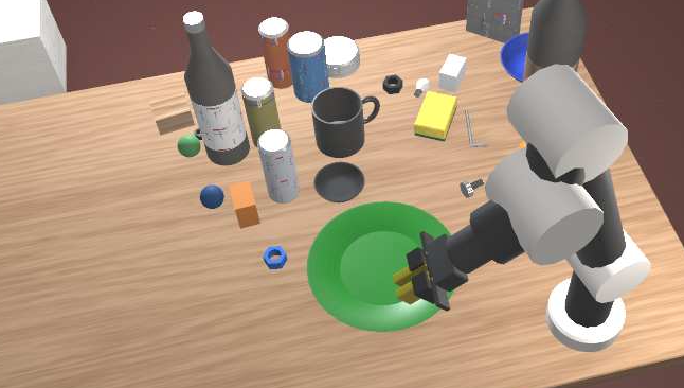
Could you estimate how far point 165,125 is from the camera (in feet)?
5.04

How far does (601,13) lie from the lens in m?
2.71

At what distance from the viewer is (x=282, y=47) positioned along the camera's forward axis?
1.51 m

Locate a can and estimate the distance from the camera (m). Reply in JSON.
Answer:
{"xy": [341, 56], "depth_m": 1.591}

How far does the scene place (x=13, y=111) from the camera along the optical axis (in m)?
1.61

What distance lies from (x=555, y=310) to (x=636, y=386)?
0.84 metres

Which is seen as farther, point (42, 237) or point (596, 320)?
point (42, 237)

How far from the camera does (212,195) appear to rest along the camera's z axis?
141.0 cm

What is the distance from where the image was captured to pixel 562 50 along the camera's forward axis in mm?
1332

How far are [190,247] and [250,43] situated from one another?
1.45m

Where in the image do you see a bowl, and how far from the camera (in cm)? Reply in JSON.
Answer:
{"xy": [339, 181], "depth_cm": 145.1}

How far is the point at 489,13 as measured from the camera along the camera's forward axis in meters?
1.60

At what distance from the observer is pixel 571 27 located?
130.1 centimetres

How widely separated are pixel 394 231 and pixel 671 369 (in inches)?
37.82

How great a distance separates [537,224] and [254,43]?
2029mm

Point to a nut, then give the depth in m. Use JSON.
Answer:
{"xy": [392, 81], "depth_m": 1.582}

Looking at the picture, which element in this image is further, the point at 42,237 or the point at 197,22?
the point at 42,237

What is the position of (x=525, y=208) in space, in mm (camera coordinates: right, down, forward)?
(181, 14, 833)

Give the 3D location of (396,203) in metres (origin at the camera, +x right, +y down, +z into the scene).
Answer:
(0.090, 0.015, 1.400)

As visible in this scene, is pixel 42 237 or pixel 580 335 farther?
pixel 42 237

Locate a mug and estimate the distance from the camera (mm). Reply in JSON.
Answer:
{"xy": [339, 110], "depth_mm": 1514}
